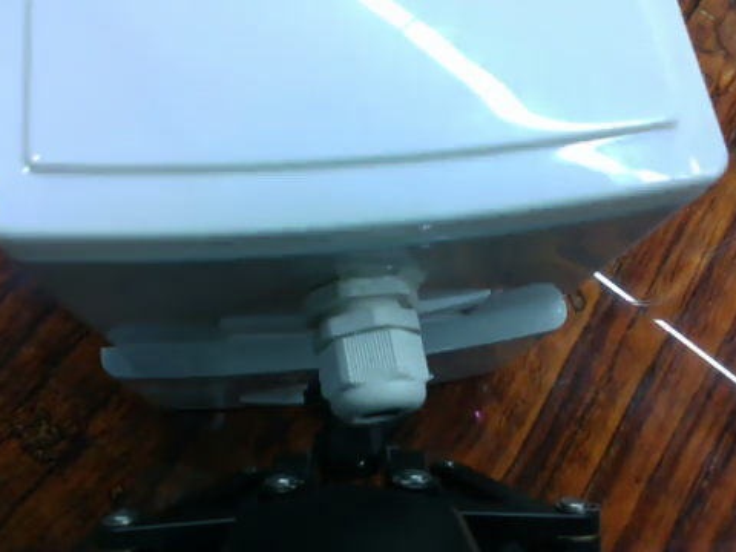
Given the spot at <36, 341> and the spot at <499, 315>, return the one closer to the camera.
spot at <499, 315>
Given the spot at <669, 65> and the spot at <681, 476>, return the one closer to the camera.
spot at <669, 65>
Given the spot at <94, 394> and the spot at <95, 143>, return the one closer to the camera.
spot at <95, 143>
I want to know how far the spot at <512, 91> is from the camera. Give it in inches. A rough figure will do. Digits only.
6
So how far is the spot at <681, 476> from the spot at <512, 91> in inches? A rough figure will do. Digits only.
10
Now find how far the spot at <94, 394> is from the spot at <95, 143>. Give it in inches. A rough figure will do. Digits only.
8
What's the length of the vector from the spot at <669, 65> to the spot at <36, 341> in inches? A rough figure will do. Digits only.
11
